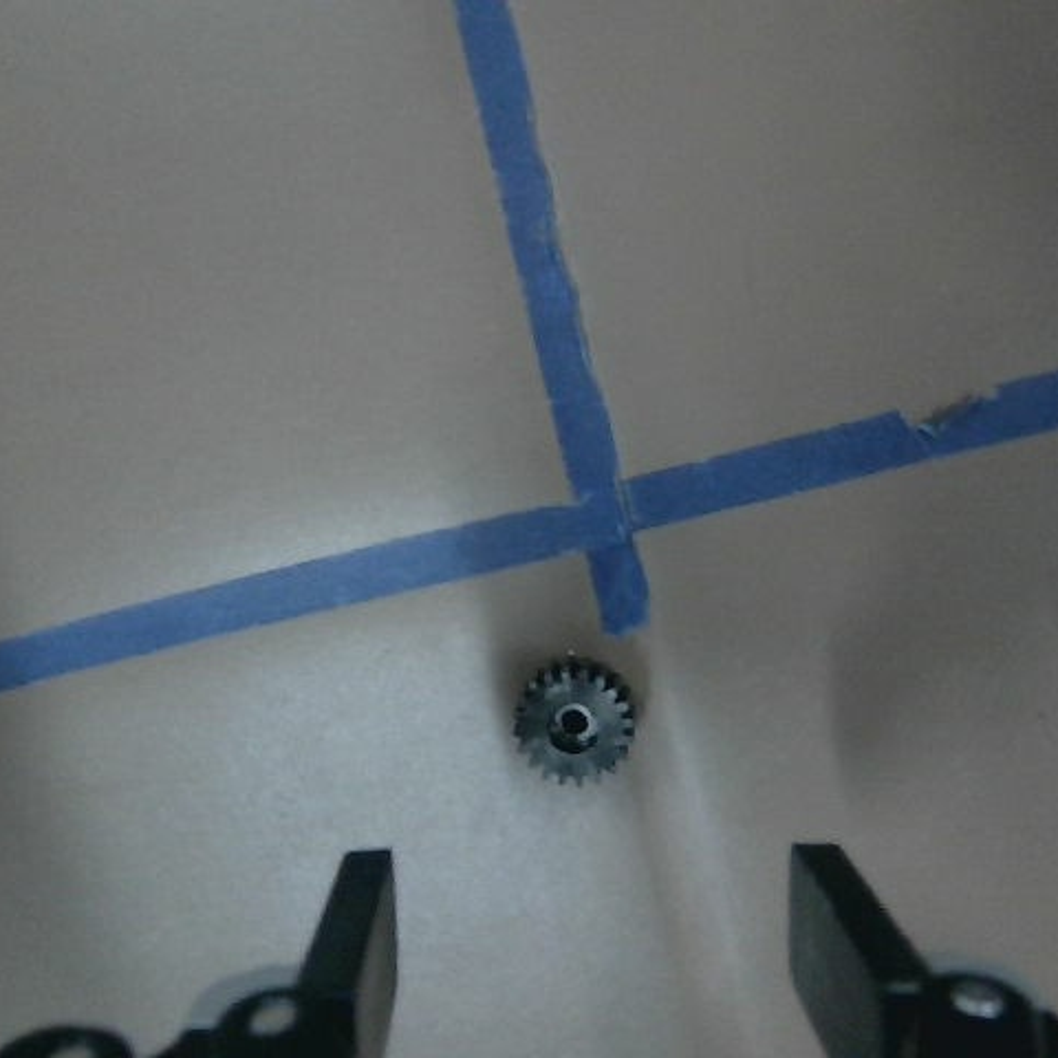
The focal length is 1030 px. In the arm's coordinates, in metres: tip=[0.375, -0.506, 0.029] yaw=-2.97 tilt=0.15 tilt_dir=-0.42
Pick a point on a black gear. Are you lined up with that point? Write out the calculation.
Black gear: pixel (576, 721)
Where the gripper would land: (600, 826)
Offset right in the picture ≈ -0.004 m
Offset up in the picture ≈ 0.021 m
Picture right, in the arm's axes = (cos(yaw), sin(yaw)) = (cos(-2.97), sin(-2.97)) = (-0.985, -0.171)
Picture up, in the arm's axes = (-sin(yaw), cos(yaw)) = (0.171, -0.985)
Move = offset right · picture right + offset up · picture up = -0.004 · (-0.985, -0.171) + 0.021 · (0.171, -0.985) = (0.008, -0.020) m
New position = tip + move = (0.375, -0.506) + (0.008, -0.020) = (0.383, -0.526) m
Length of the move = √(0.008² + (-0.020)²) = 0.022 m
Lined up (within 0.02 m)? 0.022 ≥ 0.02, so no
